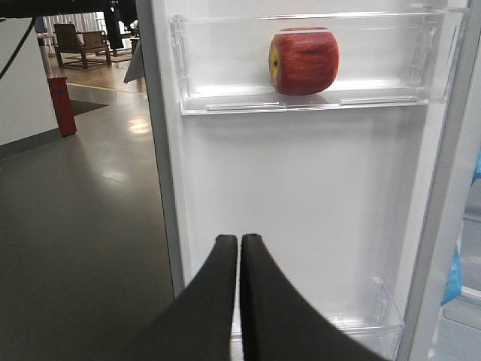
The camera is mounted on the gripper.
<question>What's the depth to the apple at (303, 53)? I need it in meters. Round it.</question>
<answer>It's about 0.34 m away.</answer>
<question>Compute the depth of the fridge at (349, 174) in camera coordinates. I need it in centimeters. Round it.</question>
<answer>It's about 48 cm away.</answer>
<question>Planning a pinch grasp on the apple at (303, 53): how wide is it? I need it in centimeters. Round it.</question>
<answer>I'd put it at 7 cm.</answer>
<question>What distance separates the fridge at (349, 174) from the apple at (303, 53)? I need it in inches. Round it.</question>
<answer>Roughly 8 in.</answer>
